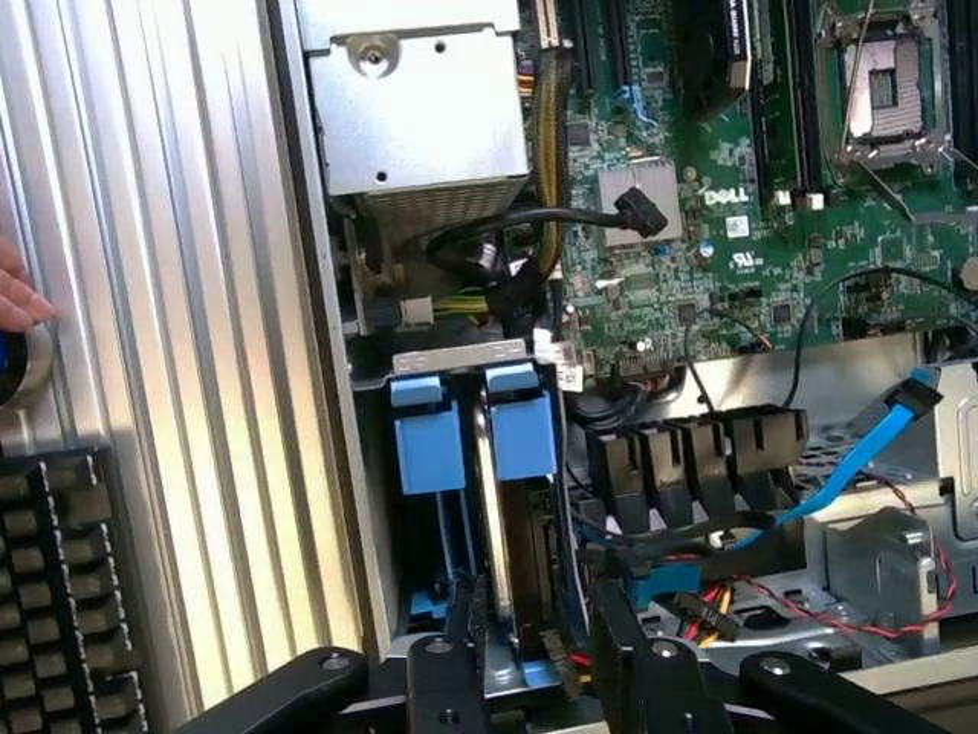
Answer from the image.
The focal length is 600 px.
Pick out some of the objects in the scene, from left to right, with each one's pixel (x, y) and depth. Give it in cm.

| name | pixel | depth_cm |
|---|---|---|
| black cable connector | [379, 312] | 21.1 |
| black cable connector | [641, 214] | 26.7 |
| green motherboard | [767, 217] | 35.0 |
| metal CPU socket | [885, 90] | 34.9 |
| black cable connector | [914, 395] | 24.1 |

